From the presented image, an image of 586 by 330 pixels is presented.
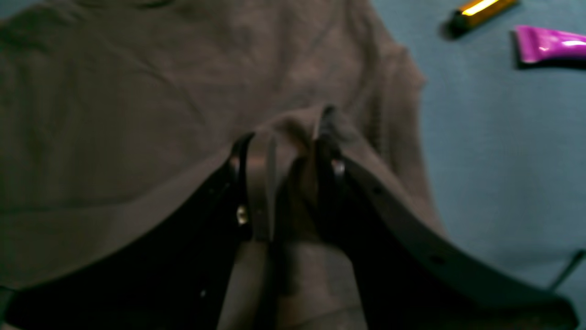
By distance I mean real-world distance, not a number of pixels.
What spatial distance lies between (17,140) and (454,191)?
0.317 m

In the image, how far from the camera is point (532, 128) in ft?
0.471

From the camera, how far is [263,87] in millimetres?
167

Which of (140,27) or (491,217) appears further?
(140,27)

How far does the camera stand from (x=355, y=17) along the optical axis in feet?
0.536

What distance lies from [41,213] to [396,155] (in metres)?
0.251

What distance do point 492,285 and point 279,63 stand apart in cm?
15.8

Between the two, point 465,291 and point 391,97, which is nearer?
point 465,291

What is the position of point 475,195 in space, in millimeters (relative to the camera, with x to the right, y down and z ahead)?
(105, 17, 144)

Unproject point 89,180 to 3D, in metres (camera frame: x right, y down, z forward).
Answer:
(-0.147, 0.011, 0.178)

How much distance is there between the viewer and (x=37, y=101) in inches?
7.72

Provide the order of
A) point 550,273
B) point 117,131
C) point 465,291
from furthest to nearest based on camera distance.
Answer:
point 117,131, point 550,273, point 465,291

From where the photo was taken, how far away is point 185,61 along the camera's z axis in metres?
0.183

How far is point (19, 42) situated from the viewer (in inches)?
8.03

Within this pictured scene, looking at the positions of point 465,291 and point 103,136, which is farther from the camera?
point 103,136

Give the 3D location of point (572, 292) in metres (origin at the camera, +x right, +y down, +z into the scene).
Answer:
(0.150, 0.069, 0.132)

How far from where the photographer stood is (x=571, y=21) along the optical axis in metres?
0.147

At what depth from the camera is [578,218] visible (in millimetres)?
135

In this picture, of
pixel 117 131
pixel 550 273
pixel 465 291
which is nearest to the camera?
pixel 465 291

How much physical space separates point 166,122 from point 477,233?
20.9 centimetres

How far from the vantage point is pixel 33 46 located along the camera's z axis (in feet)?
0.665

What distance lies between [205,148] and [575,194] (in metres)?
0.220

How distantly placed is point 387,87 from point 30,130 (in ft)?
0.872
